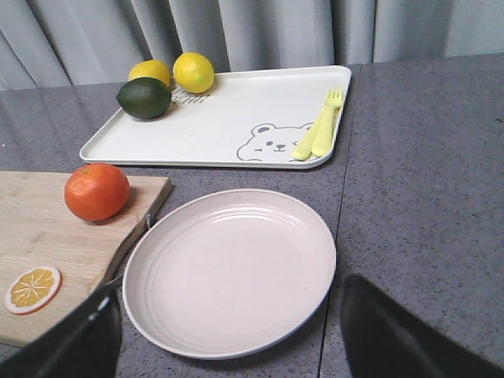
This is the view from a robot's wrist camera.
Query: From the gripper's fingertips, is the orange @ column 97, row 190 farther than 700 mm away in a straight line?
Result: nope
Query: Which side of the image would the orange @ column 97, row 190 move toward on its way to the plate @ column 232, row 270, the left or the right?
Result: right
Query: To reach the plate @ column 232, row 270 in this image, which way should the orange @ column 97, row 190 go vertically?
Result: down
